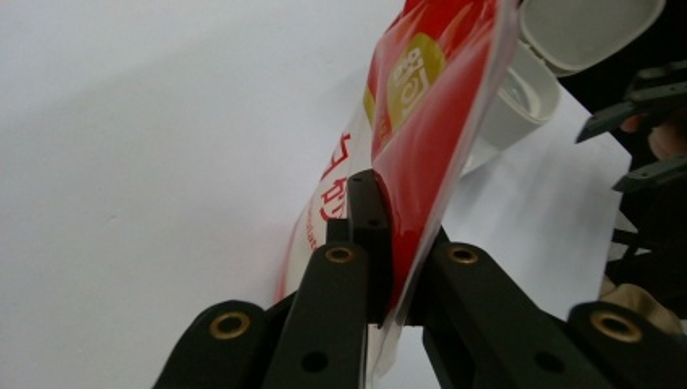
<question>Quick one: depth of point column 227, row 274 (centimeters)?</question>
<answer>About 22 cm.</answer>
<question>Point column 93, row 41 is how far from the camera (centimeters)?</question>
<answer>The depth is 24 cm.</answer>
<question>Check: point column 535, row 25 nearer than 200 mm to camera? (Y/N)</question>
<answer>N</answer>
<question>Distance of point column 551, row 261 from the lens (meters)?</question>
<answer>It's about 0.34 m away.</answer>
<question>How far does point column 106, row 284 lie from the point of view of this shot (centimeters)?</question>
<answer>Around 19 cm.</answer>
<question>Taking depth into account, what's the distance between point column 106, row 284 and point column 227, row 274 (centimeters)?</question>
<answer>Approximately 6 cm.</answer>
